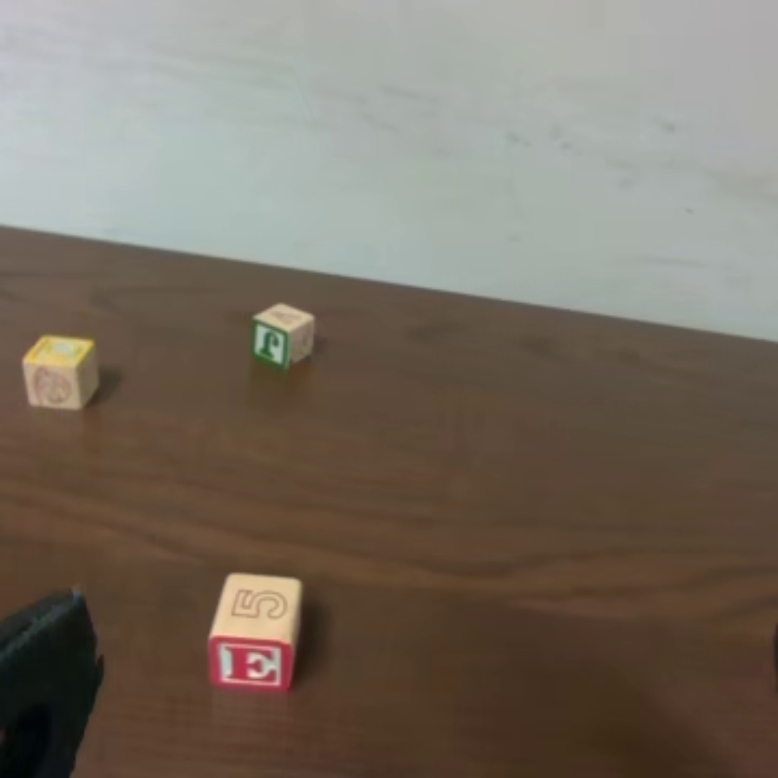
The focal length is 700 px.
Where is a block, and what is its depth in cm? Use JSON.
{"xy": [251, 647], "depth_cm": 25.5}
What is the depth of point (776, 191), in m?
0.585
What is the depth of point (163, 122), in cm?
58.5
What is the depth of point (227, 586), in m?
0.271
